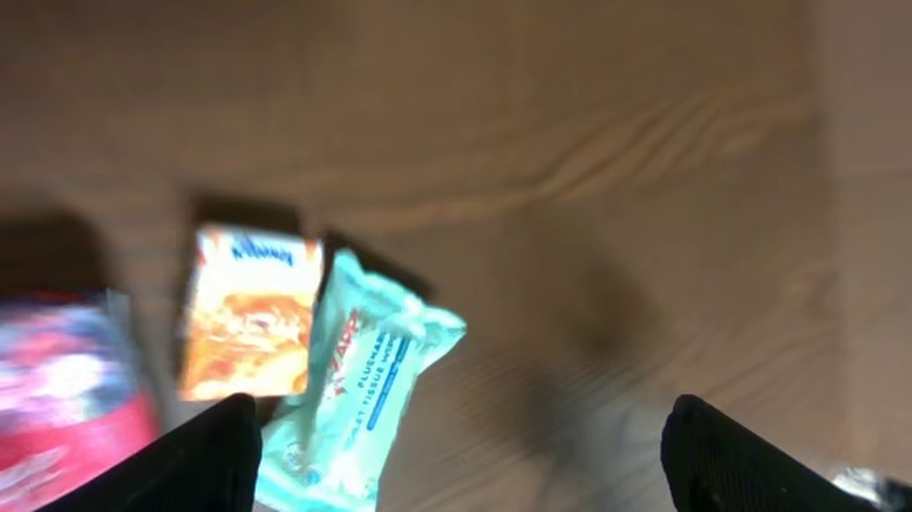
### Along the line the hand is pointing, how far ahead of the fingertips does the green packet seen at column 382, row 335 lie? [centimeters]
14.3

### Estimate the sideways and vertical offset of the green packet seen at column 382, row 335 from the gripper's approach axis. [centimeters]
3.7 to the left and 8.6 down

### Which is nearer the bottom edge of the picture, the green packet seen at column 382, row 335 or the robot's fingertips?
the robot's fingertips

